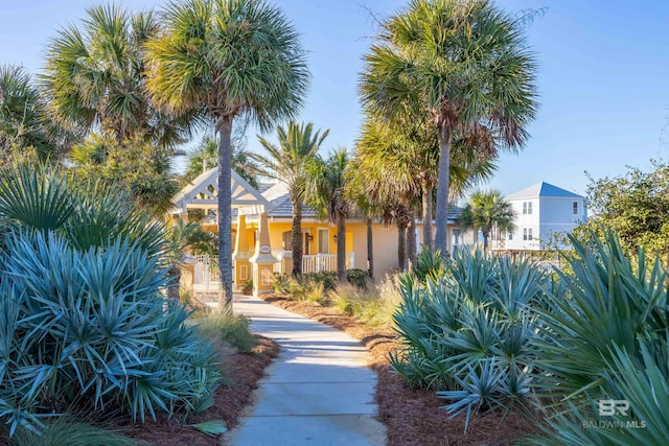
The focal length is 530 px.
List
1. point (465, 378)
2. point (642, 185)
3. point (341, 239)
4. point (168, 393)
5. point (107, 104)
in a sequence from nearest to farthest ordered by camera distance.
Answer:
point (168, 393)
point (465, 378)
point (642, 185)
point (107, 104)
point (341, 239)

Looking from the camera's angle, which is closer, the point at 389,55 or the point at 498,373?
the point at 498,373

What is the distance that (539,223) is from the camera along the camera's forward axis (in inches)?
1951

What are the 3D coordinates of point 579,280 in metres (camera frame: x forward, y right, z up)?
(3.96, 1.82, -0.43)

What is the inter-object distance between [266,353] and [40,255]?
566cm

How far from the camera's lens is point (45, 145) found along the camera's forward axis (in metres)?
16.0

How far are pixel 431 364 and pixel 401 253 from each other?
16380 millimetres

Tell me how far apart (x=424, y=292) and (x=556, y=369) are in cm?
442

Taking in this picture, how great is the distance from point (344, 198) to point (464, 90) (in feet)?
28.4

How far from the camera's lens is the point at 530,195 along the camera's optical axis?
167 ft

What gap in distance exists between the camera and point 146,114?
14.5 meters

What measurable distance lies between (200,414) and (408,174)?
10.3m

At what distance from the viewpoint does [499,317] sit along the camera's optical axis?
674cm

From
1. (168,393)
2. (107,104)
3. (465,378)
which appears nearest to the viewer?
(168,393)

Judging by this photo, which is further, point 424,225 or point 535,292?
point 424,225

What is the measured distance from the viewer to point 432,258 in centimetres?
1057

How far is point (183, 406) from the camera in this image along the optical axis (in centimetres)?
596

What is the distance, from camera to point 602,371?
3447 millimetres

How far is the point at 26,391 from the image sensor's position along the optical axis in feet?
15.4

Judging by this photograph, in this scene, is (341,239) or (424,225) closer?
(424,225)

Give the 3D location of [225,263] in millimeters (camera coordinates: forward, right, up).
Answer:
(12156, -2492, -930)

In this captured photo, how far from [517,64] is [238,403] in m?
9.61

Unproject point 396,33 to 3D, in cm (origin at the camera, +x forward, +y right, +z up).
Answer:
(1281, 150, 455)
